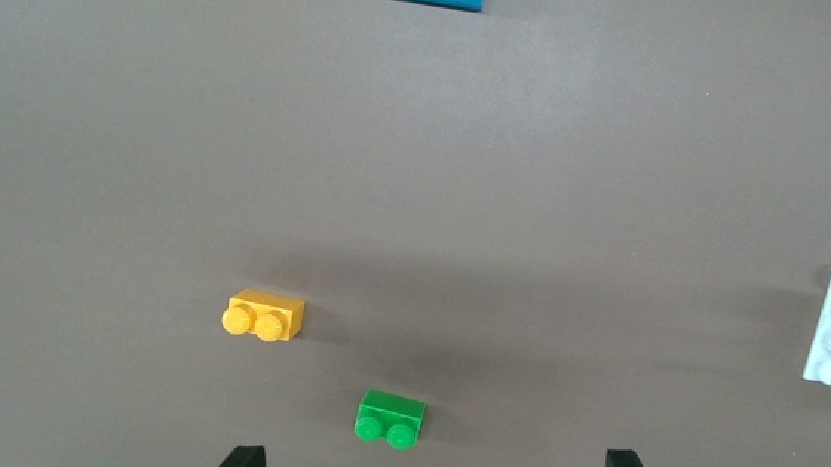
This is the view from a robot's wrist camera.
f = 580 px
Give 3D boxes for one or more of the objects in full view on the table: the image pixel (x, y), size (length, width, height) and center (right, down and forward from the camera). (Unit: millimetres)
1. yellow toy brick: [269, 316]; [65, 33, 53]; [-145, 80, 579] mm
2. green toy brick: [393, 418]; [62, 32, 55]; [-25, 184, 577] mm

